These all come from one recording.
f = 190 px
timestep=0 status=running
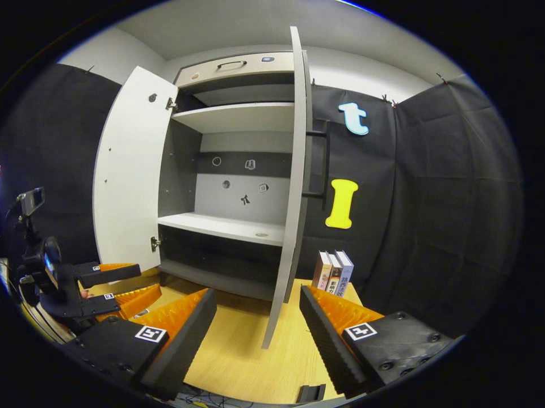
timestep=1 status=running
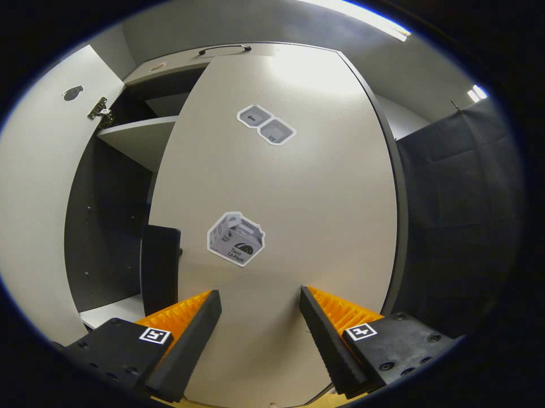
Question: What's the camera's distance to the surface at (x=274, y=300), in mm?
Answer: 134

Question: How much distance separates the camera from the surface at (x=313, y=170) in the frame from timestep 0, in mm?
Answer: 1012

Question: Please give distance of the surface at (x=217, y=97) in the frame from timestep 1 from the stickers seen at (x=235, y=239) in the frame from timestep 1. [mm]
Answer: 178

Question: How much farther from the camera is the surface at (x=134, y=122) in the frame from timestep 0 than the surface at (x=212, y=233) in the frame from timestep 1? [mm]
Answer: 227

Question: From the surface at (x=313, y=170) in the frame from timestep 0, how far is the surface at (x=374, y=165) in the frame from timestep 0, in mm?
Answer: 405

